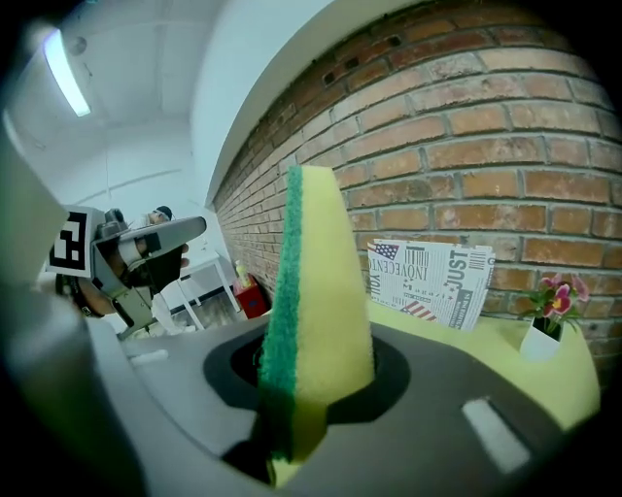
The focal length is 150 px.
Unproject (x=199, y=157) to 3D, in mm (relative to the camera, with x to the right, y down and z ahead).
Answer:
(-1182, -905, 1205)

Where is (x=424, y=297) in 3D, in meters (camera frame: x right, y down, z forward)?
(0.234, 0.113, 0.252)

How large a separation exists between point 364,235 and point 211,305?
2.401 m

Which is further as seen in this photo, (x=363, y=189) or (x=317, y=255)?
(x=363, y=189)

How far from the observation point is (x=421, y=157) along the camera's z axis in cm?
22.1

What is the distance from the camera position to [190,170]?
5.783 feet

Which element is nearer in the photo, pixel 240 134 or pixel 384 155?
pixel 384 155

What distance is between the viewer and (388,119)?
23.4 centimetres

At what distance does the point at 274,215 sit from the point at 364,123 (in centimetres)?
53.2

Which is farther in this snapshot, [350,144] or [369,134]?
[350,144]

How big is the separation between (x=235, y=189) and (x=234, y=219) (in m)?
0.336

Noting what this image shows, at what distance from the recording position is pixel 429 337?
21.5 cm

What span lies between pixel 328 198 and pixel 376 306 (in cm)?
35.8

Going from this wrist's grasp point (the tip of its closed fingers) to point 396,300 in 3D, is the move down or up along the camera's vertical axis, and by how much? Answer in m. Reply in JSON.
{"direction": "down", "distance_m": 0.084}

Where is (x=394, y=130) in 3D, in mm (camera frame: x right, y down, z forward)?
(171, -233, 236)

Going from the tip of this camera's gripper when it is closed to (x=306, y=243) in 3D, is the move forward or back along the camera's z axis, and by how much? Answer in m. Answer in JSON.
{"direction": "back", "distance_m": 0.025}

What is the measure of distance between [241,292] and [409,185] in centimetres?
118.8

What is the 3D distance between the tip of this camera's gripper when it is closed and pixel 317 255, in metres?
0.055

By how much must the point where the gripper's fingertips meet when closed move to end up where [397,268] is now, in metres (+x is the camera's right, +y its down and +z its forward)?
(0.192, 0.001, 0.180)

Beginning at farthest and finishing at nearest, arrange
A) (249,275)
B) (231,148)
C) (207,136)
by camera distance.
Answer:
(249,275) > (207,136) > (231,148)

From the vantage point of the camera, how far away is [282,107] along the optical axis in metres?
0.420

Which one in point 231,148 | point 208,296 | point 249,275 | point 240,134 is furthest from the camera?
point 208,296

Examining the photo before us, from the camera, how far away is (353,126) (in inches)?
11.55

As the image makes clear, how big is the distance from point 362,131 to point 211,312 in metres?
2.387

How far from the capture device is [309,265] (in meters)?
0.075

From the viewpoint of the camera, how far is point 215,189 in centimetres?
130.3

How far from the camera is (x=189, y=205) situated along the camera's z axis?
1.813 meters
